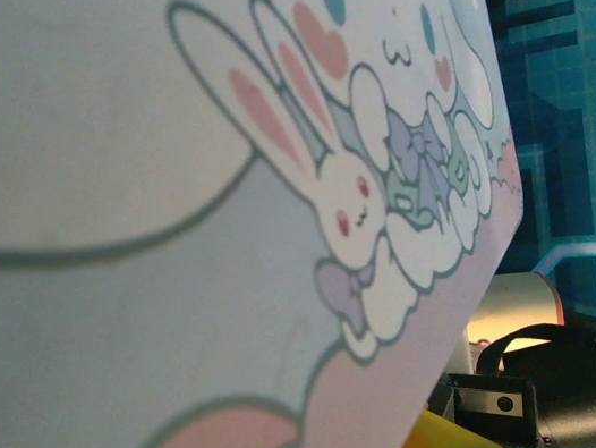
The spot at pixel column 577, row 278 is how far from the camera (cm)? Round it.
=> 60 centimeters
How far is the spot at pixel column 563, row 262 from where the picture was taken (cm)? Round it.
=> 61 centimeters
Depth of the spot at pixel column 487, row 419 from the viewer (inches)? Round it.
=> 7 inches
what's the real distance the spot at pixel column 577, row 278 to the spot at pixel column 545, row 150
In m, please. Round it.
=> 0.18 meters
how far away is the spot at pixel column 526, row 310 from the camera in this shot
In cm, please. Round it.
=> 43 centimeters
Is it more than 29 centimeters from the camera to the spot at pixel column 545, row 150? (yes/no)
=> yes
